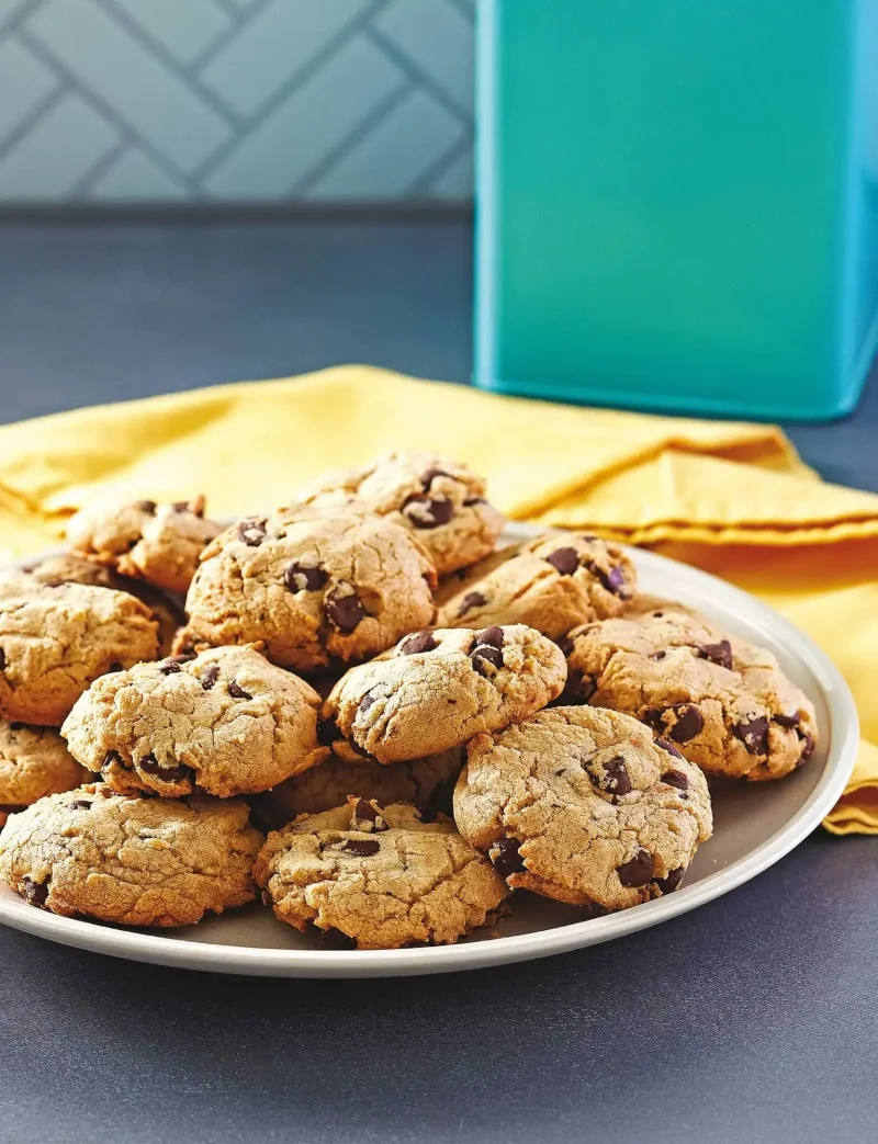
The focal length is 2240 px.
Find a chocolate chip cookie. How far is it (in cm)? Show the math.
Location: (197, 725)
Opposite edges: (62, 733), (316, 721)
Span in the image = √((316 - 62)² + (733 - 721)²) = 254 px
Actual span ≈ 6.3 cm
Distance = focal length × actual span / span in the image = 2240 × 6.3 / 254 = 55.6 cm
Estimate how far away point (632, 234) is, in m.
0.817
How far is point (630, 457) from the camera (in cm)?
76.0
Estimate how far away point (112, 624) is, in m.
0.595
